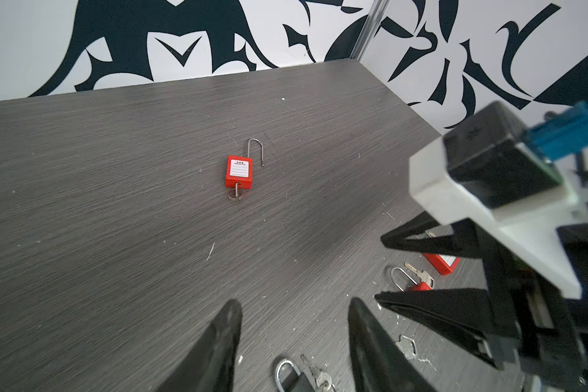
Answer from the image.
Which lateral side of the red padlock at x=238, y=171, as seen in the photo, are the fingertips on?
right
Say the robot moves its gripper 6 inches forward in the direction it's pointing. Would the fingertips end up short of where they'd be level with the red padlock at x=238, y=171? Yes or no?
Yes.
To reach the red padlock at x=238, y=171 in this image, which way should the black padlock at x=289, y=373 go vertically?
up
